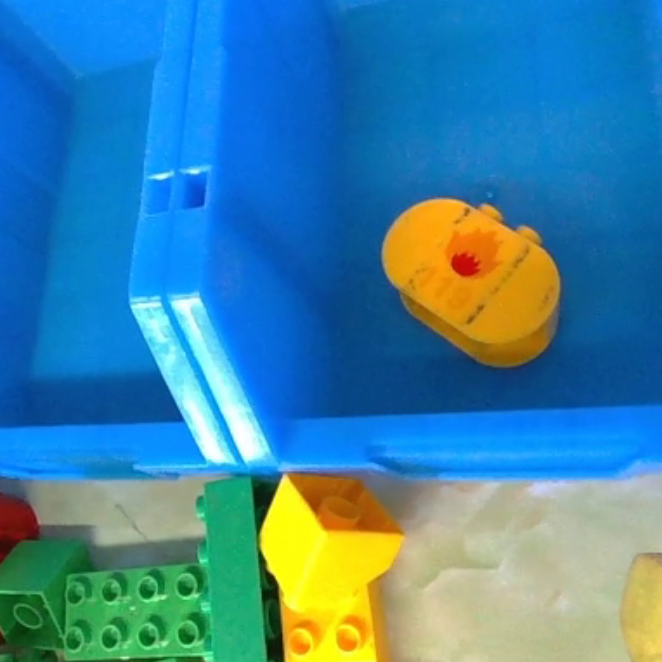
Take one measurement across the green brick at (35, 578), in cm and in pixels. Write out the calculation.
Real size ≈ 4.3 cm
Edge pixels: (11, 643), (49, 541)
Size in the image = sqrt((49 - 11)^2 + (643 - 541)^2) = 109 px
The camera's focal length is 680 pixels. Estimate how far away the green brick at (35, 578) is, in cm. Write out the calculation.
Depth = focal length * real size / size in the image = 680 * 4.3 / 109 = 26.8 cm
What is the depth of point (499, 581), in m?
0.227
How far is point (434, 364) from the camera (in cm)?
25.6
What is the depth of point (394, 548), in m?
0.214
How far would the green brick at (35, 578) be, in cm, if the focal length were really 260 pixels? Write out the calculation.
Depth = focal length * real size / size in the image = 260 * 4.3 / 109 = 10.3 cm
